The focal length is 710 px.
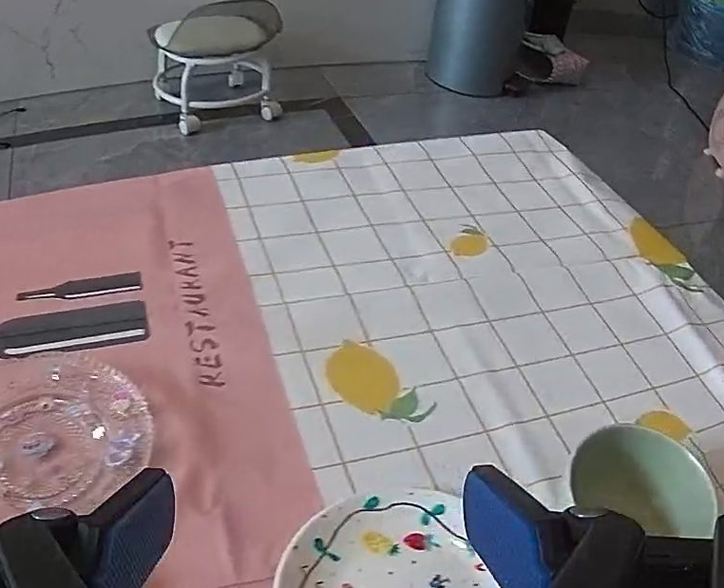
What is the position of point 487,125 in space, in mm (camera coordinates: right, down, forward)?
(308, -409, 1681)

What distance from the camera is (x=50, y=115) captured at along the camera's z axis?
1.53 meters

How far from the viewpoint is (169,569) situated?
354mm

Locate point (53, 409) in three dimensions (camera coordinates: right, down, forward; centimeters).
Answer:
(-19.8, 7.4, 42.3)

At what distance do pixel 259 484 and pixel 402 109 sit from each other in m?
1.42

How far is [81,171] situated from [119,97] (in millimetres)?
337

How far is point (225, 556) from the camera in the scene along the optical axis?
366 mm

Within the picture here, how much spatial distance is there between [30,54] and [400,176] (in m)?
1.26

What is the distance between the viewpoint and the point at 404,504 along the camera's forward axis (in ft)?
1.29

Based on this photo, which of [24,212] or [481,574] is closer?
[481,574]

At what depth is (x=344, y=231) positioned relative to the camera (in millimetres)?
601

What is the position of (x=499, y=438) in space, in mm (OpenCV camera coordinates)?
(90, 93, 451)

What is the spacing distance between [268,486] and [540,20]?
1906 mm

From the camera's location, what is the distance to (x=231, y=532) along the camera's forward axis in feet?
1.24

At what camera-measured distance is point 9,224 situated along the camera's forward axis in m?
0.57

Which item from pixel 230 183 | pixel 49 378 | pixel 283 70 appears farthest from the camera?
pixel 283 70

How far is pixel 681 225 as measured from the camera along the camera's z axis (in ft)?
4.76

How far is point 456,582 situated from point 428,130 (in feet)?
4.50

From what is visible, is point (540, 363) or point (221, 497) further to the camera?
point (540, 363)

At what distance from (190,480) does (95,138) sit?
1.25 metres

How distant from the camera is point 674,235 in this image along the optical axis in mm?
1424

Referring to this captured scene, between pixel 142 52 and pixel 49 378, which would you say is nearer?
pixel 49 378

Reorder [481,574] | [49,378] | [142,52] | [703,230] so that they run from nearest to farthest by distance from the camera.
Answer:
[481,574] → [49,378] → [703,230] → [142,52]
